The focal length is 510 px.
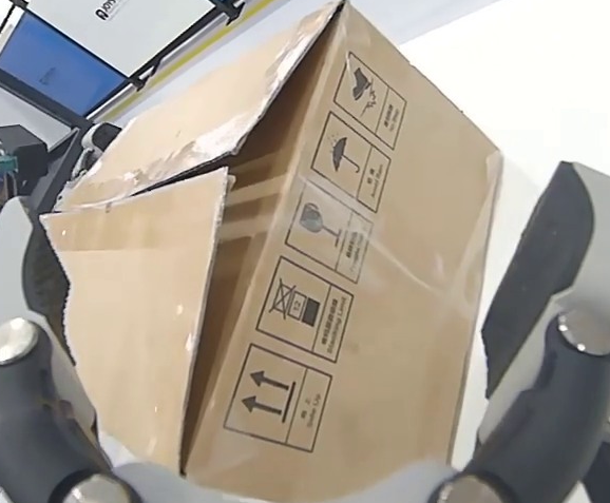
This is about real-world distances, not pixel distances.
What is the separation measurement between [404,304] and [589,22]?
244 millimetres

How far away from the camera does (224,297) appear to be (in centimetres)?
23.7

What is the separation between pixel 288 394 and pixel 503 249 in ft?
0.561

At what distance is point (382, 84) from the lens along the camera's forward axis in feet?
0.890

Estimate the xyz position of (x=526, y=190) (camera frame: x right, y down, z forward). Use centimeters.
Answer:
(14.5, -3.5, 32.9)

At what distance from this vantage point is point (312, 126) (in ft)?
0.797

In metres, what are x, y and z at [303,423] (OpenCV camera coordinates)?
(0.000, 0.077, 0.246)

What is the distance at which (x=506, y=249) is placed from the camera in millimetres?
327

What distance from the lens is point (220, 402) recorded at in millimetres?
221

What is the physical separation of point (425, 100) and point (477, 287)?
12.1cm

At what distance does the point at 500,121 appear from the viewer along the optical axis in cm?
36.4

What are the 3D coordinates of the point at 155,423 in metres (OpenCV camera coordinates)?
(-0.060, 0.070, 0.226)

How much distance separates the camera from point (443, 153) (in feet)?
0.999

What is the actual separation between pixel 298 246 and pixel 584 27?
10.69 inches

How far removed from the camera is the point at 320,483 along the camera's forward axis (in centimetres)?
25.4

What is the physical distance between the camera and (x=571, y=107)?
324mm
